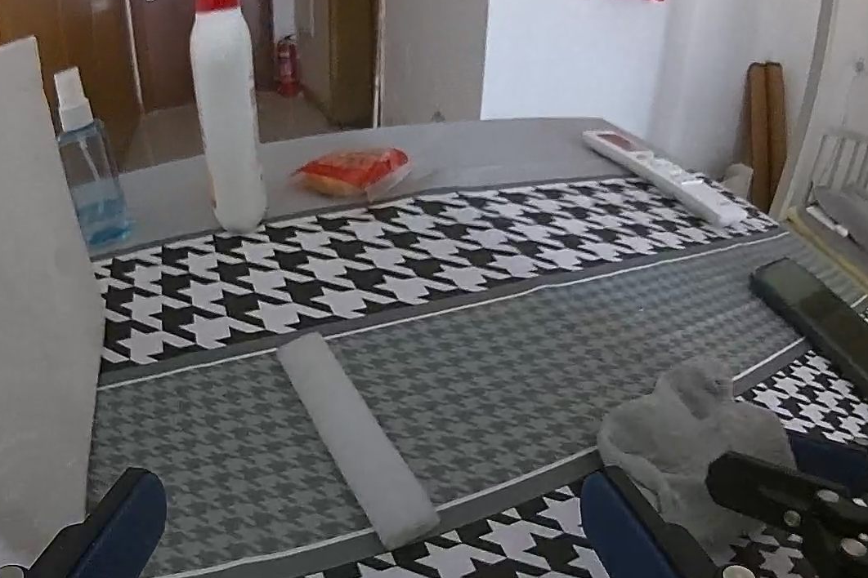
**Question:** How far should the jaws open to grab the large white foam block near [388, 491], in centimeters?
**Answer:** About 2.1 centimeters.

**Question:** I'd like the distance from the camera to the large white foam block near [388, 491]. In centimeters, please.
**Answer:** About 16.6 centimeters.

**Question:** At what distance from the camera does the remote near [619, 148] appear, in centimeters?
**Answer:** About 41.6 centimeters.

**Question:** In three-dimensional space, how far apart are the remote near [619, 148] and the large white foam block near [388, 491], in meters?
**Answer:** About 0.406 meters.

